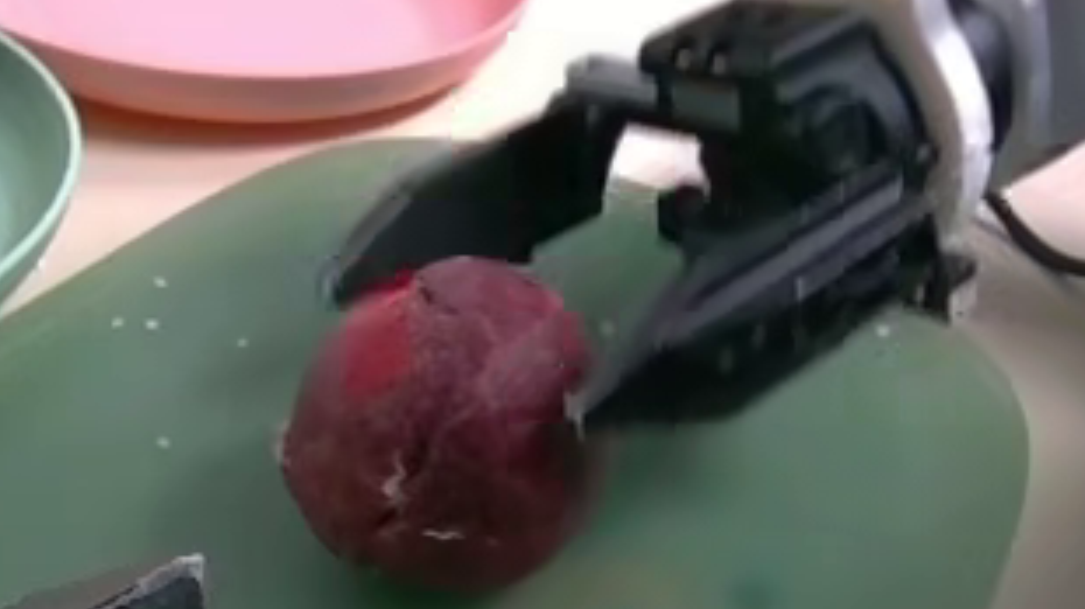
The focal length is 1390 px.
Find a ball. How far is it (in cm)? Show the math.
Pixel: (435, 460)
Edges: (439, 264), (439, 589)
Apparent span = 589 − 264 = 325 px
Physical span ≈ 5.5 cm
Distance = focal length × physical span ÷ apparent span = 1390 × 5.5 ÷ 325 = 23.5 cm
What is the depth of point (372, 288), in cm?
27.9
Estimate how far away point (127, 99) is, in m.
0.363
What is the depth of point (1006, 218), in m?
0.394
